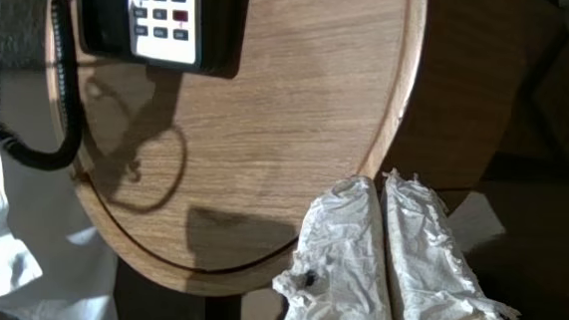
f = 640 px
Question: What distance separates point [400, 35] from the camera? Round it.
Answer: 37 centimetres

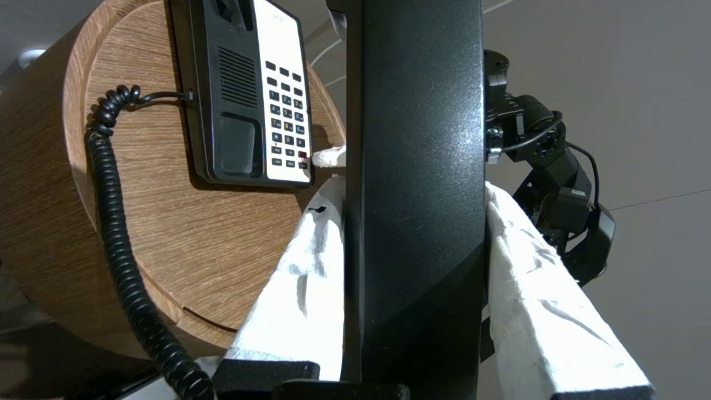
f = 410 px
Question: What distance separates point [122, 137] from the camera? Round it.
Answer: 34 centimetres

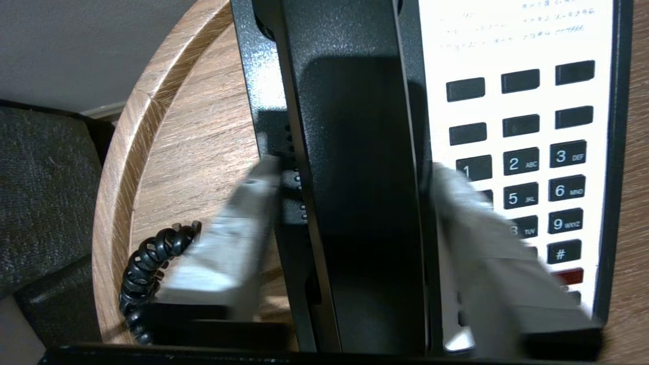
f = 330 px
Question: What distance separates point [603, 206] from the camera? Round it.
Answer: 14 centimetres

